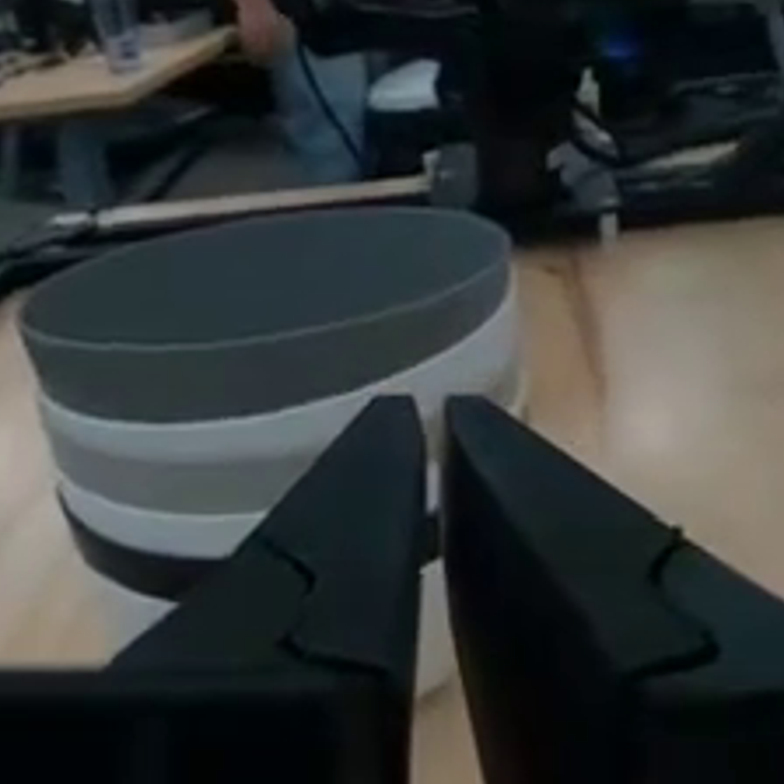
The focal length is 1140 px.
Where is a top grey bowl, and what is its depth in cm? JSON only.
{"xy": [330, 281], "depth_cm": 41.8}
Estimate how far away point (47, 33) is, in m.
2.568
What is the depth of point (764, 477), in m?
0.448
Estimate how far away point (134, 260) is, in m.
0.411
